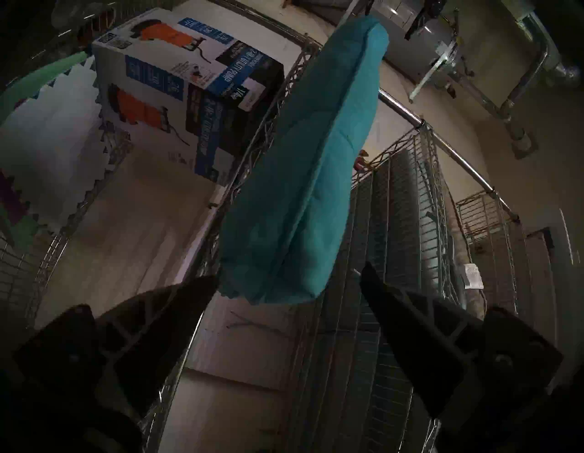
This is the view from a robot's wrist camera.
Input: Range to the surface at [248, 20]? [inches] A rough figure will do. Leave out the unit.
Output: 52
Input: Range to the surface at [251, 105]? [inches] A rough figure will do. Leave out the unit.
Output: 14
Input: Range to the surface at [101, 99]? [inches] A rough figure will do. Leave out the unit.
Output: 15
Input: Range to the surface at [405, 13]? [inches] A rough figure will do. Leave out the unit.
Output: 54
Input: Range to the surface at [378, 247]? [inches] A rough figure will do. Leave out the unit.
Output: 22
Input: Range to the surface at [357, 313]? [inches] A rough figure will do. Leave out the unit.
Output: 21
